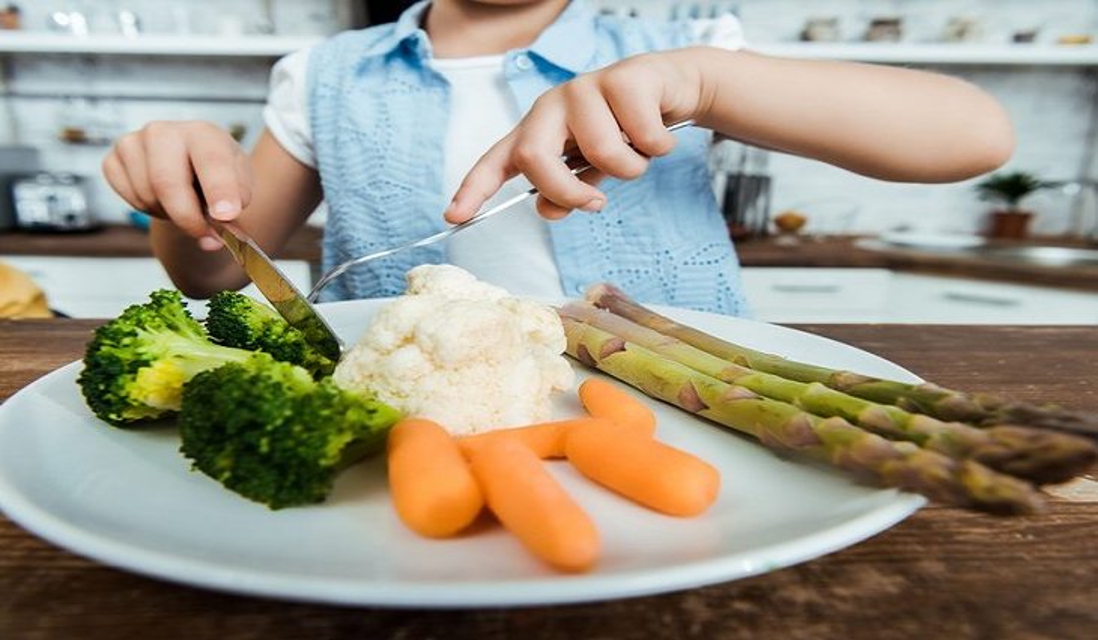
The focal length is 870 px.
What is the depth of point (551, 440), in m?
0.221
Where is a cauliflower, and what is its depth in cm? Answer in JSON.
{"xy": [461, 353], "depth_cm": 24.0}
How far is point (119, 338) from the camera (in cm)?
23.8
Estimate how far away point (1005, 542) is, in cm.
20.4
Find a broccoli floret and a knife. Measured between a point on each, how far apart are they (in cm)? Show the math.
Broccoli floret: at (277, 429), depth: about 19.4 cm
Knife: at (279, 289), depth: about 28.4 cm
Offset across the image: about 4.4 cm
Depth offset = 28.4 - 19.4 = 9.0 cm
Straight-line distance = sqrt(offset across the image^2 + depth offset^2) = sqrt(4.4^2 + 9.0^2) = 10.0 cm
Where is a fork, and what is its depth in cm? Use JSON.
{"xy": [451, 229], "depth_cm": 32.9}
